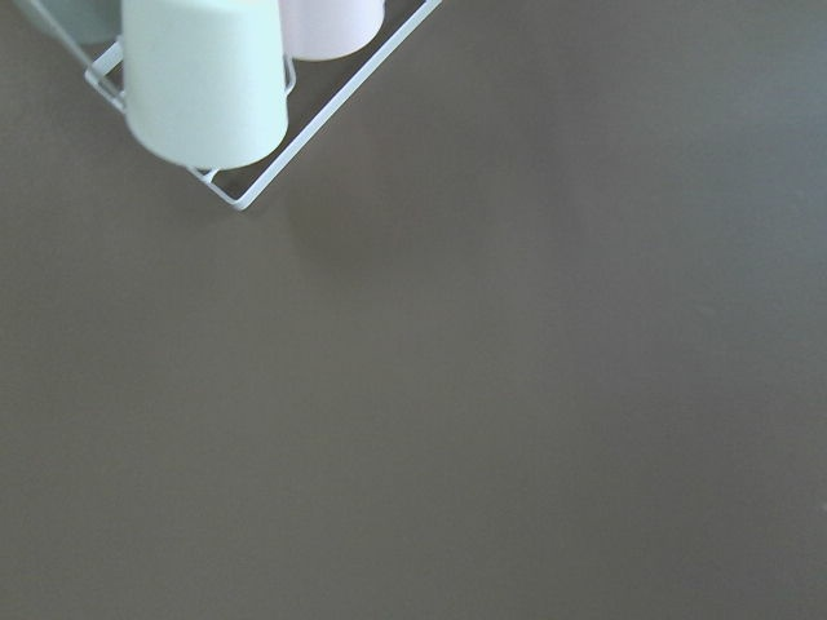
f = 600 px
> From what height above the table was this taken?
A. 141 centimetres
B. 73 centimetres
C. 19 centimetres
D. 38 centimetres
D. 38 centimetres
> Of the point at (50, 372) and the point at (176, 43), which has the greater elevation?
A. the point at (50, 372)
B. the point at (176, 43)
B. the point at (176, 43)
